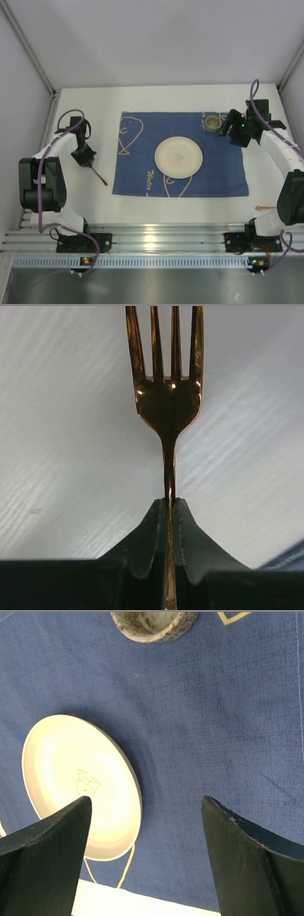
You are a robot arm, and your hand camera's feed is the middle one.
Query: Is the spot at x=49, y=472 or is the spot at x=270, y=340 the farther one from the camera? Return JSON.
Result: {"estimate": "spot at x=49, y=472"}
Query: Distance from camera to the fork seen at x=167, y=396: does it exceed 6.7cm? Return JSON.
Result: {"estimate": true}
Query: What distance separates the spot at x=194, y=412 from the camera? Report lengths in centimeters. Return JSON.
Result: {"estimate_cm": 13.0}
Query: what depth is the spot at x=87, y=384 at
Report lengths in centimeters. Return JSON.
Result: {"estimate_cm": 14.2}
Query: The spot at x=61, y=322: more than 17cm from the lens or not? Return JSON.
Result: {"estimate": false}
